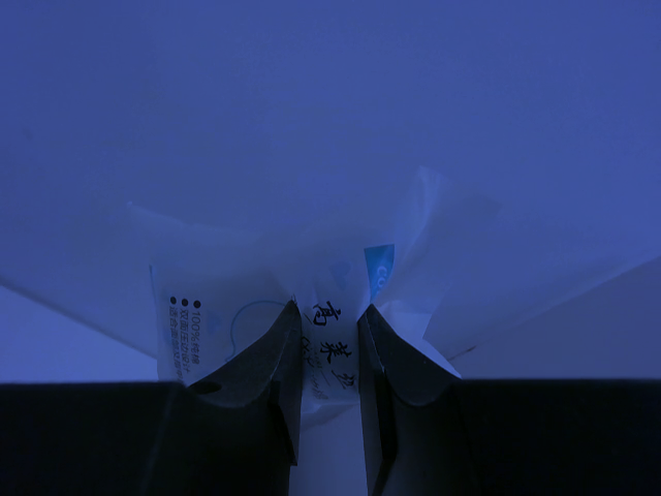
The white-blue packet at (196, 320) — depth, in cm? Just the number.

14.8

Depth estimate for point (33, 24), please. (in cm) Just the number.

22.8

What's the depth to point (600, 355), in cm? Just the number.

44.0

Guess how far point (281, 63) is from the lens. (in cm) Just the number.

25.9

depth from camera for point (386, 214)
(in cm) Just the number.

13.6

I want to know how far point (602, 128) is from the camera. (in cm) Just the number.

30.8

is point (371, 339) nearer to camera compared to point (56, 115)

Yes

